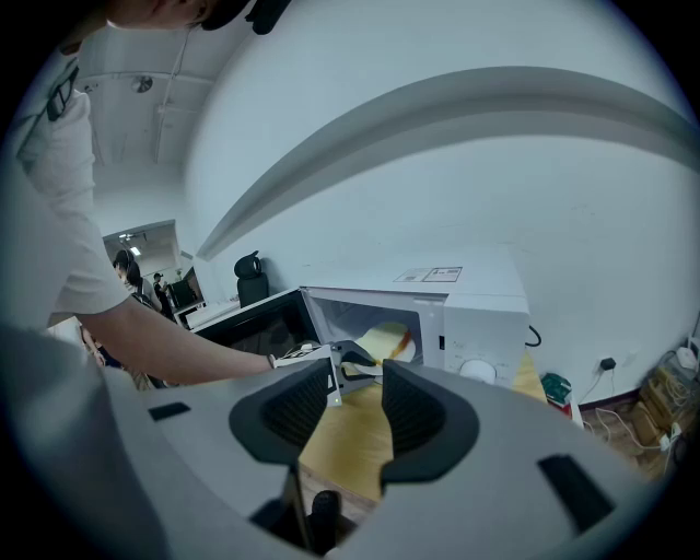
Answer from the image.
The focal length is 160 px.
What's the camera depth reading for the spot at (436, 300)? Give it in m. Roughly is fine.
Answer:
~0.18m
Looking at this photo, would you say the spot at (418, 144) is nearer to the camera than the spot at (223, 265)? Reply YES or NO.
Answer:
YES
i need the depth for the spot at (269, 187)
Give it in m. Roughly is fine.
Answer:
~0.85m
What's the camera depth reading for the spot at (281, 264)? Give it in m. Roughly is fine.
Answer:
~1.07m
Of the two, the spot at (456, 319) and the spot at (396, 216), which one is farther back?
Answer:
the spot at (396, 216)
